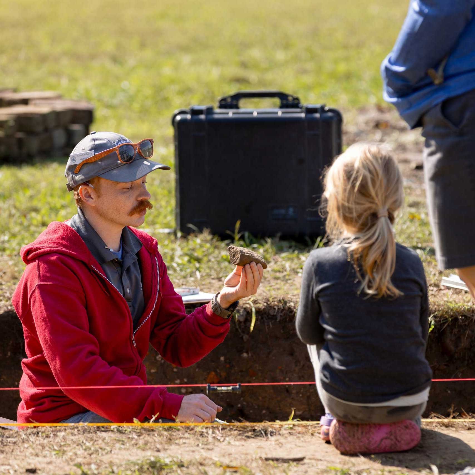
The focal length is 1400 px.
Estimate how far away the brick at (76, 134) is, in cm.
1821.9
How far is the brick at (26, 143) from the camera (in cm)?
1704.7
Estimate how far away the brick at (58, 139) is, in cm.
1776.6
